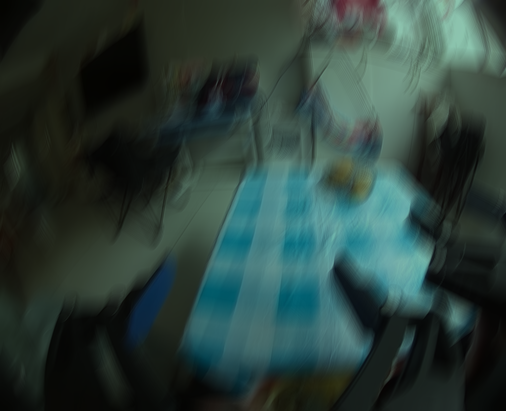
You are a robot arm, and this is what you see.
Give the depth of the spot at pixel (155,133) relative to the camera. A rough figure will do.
117 cm
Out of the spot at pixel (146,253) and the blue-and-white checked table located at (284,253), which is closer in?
the blue-and-white checked table located at (284,253)
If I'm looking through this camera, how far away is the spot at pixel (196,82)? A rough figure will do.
126 cm
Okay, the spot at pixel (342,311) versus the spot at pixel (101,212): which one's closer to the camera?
the spot at pixel (342,311)
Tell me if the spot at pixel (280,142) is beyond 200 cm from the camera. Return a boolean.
false
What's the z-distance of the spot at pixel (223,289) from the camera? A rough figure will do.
26 cm
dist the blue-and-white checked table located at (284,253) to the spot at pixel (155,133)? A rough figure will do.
126 cm
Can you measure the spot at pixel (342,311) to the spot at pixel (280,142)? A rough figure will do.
124 cm
